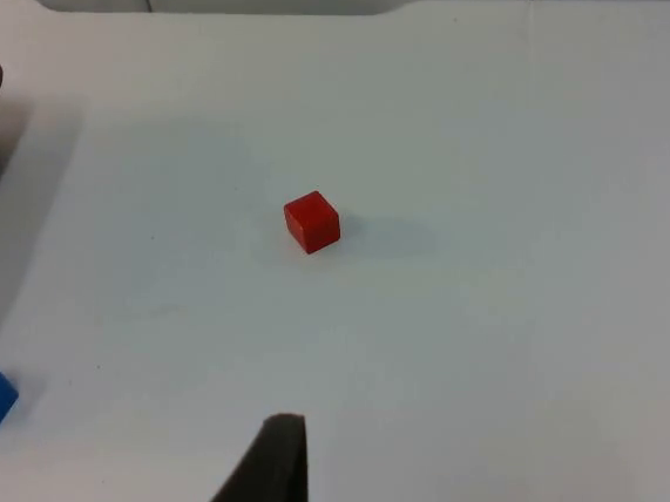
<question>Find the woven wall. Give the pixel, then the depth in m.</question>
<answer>I'd need a view that shows the woven wall, and this one doesn't.</answer>
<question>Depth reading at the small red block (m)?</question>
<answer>I'd estimate 0.500 metres.</answer>
